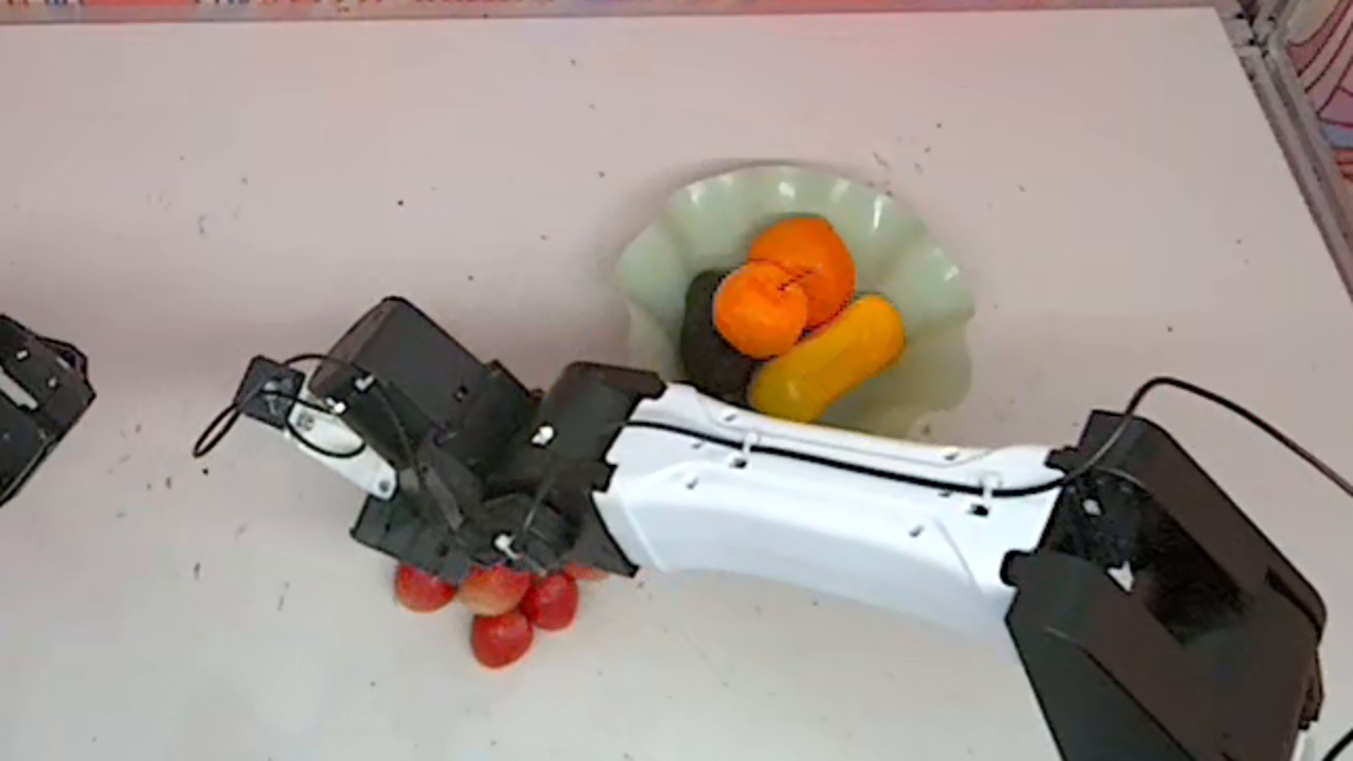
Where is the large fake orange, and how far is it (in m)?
(814, 249), 1.025 m
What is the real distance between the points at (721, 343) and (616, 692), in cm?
21.9
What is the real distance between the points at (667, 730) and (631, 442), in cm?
33.1
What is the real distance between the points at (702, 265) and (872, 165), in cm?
17.6
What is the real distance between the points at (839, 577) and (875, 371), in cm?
44.5
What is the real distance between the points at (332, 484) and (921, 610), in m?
0.331
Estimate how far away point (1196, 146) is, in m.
1.162
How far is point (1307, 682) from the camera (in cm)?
52.6
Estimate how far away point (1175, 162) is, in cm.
115.1
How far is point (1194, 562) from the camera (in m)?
0.545
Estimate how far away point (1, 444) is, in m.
0.747
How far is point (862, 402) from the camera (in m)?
0.992
